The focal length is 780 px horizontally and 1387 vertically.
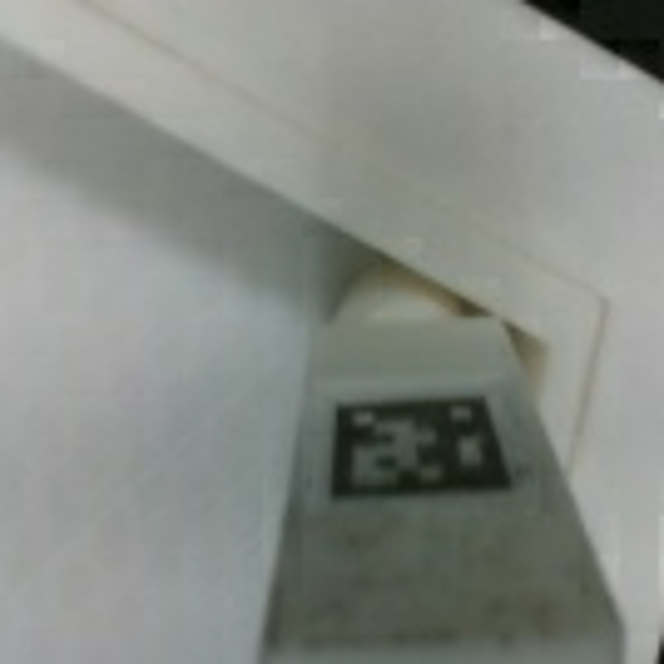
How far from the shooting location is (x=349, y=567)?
0.213 feet

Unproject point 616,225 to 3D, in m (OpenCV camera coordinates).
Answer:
(0.044, -0.009, 0.120)

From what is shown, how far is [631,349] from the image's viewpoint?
0.400ft

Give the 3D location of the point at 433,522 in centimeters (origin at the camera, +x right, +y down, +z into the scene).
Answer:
(0.9, 1.0, 6.9)

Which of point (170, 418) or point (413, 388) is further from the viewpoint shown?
point (170, 418)

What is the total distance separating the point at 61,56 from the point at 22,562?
6.6 centimetres

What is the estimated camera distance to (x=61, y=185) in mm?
149

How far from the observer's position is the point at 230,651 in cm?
15.9

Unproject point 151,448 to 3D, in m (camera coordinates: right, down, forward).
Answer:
(-0.035, 0.013, 0.155)

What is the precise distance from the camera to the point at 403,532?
6.9cm

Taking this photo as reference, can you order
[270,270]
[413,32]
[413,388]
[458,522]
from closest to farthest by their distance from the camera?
[458,522], [413,388], [413,32], [270,270]

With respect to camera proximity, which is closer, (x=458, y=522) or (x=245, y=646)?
(x=458, y=522)

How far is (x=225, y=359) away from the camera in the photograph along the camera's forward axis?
15.2cm

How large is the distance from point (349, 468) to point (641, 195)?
2.53 inches

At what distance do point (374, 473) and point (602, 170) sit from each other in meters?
0.060

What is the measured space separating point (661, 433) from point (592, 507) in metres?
0.013

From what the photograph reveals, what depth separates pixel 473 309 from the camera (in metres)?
0.126

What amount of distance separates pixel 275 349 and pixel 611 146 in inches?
2.59

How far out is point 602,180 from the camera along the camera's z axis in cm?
11.9

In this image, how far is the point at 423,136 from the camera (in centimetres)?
11.9

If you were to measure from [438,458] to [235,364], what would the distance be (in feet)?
0.257

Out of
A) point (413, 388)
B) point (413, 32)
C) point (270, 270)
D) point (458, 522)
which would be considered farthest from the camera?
point (270, 270)

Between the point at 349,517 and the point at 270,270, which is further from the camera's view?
the point at 270,270
